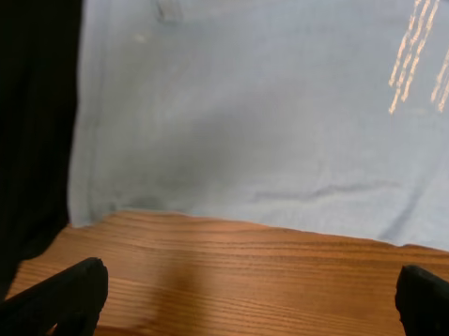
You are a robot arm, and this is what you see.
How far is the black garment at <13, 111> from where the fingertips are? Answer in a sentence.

Distance from the claw tips to the black garment at <13, 111> is estimated at 23 cm.

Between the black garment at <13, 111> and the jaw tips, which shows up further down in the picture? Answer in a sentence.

In the picture, the jaw tips appear further down.

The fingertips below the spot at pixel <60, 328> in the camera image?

No.

